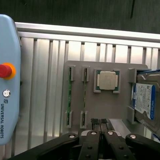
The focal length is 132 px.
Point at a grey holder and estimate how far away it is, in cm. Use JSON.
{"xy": [117, 106], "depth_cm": 33.1}
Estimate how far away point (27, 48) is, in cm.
32.7
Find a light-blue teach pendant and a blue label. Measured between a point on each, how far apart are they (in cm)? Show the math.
Light-blue teach pendant: at (0, 80), depth ≈ 28.9 cm
Blue label: at (148, 101), depth ≈ 23.2 cm
Offset in the image plane ≈ 30.7 cm
Depth offset = 28.9 − 23.2 = 5.7 cm
Distance = √(offset in the image plane² + depth offset²) = √(30.7² + 5.7²) = 31.2 cm
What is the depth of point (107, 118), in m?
0.330
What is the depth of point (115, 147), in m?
0.084
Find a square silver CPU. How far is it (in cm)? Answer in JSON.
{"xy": [107, 80], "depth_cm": 31.4}
